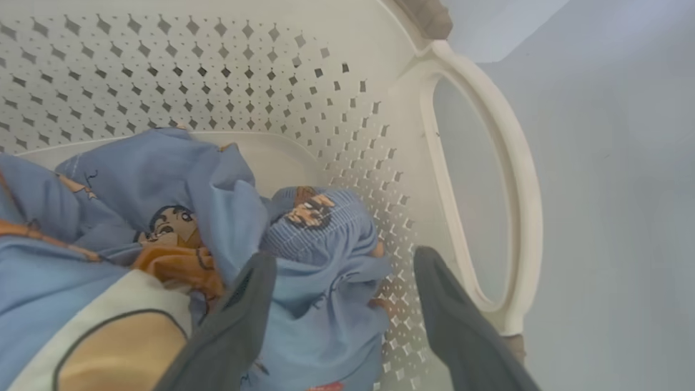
What's the 3D distance the clothes located at (5, 248) to the spot at (613, 389) in cm? Return JSON.
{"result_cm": 35.2}
How far away does the spot at (145, 178) sit from the point where this was shot in cm? Return JSON.
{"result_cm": 17.5}
The spot at (234, 35) from the handle located at (526, 191), distance in cm? Return JSON.
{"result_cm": 13.7}
What's the straight distance from the basket located at (183, 55) over to the spot at (145, 178) in cm? Return JSON.
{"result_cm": 6.2}
Which object has the greater depth, the basket located at (183, 55) or the spot at (19, 320)? Return JSON.
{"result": "basket located at (183, 55)"}
Work out whether the clothes located at (5, 248) or the spot at (277, 41) is the more distant one. Return JSON.
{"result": "spot at (277, 41)"}
Depth of the handle located at (526, 191) from the viewer in cm? Return JSON.
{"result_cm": 10.8}
the spot at (71, 76) or the spot at (613, 389) nearer to camera
Return JSON.
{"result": "spot at (71, 76)"}
